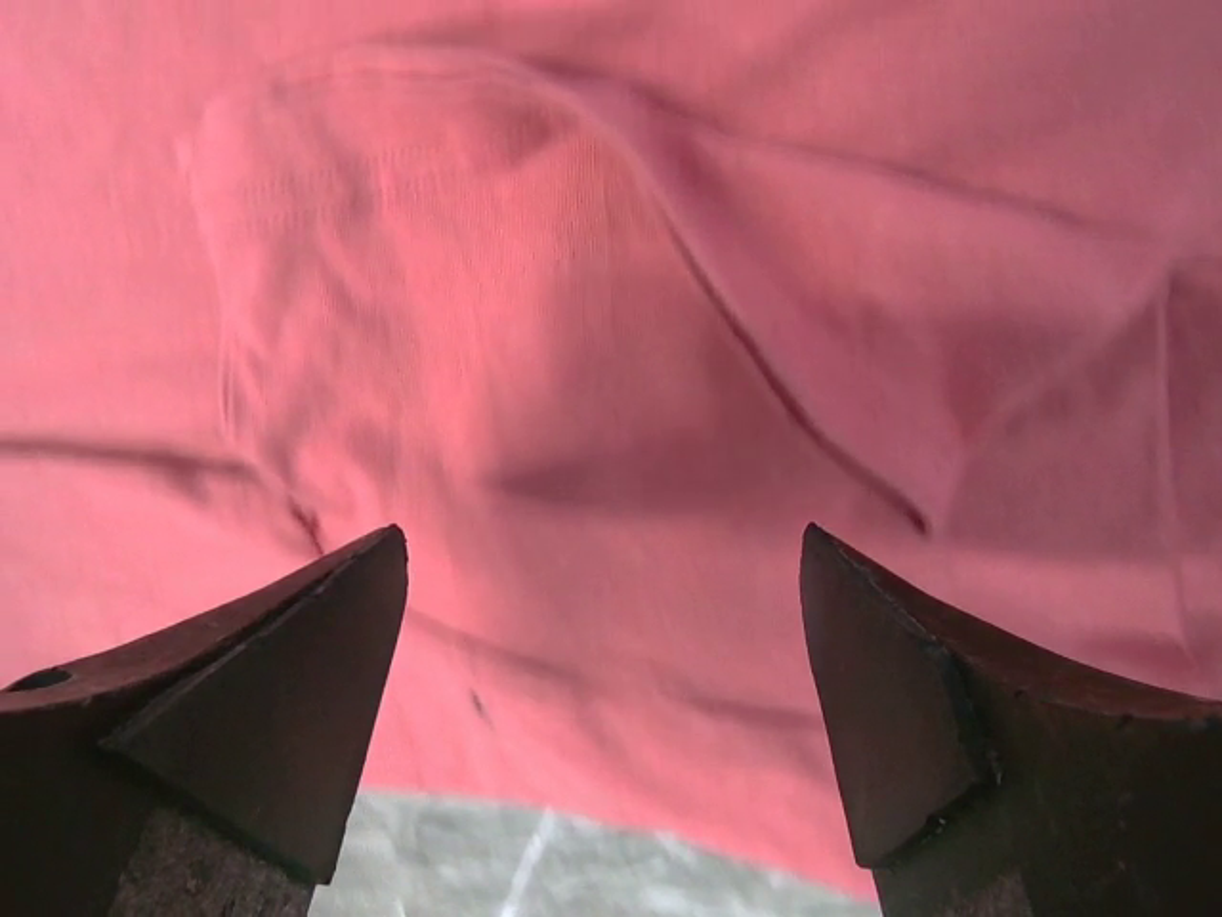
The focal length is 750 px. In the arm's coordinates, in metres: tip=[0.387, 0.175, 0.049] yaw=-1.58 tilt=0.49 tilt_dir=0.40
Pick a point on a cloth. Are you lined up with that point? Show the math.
Cloth: at (600, 295)
Going straight down, the gripper lands at: (635, 476)
Error right in the picture ≈ -0.007 m
Error up in the picture ≈ 0.043 m
Picture right, in the arm's axes = (cos(yaw), sin(yaw)) = (cos(-1.58), sin(-1.58)) = (-0.009, -1.000)
Picture up, in the arm's axes = (-sin(yaw), cos(yaw)) = (1.000, -0.009)
Move = error right × picture right + error up × picture up = -0.007 × (-0.009, -1.000) + 0.043 × (1.000, -0.009) = (0.043, 0.007) m
Goal = tip + move = (0.387, 0.175) + (0.043, 0.007) = (0.430, 0.182) m
Distance to move = √(0.043² + 0.007²) = 0.044 m
Lined up (within 0.02 m)? 0.044 ≥ 0.02, so no
